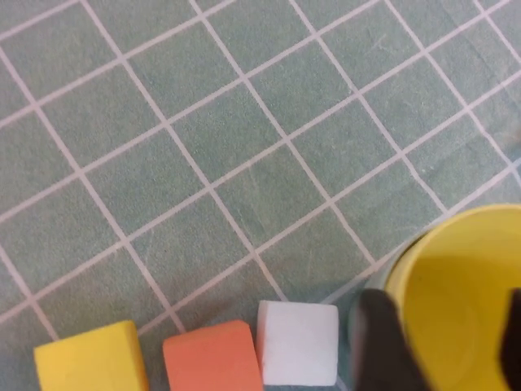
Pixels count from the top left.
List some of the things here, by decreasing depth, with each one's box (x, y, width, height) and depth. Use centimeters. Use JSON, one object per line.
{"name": "yellow cup", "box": [384, 205, 137, 186], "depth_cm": 24.3}
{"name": "white cube", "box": [256, 301, 83, 85], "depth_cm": 21.7}
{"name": "orange cube", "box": [163, 321, 100, 70], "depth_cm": 20.4}
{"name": "yellow cube", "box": [34, 321, 114, 70], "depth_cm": 19.7}

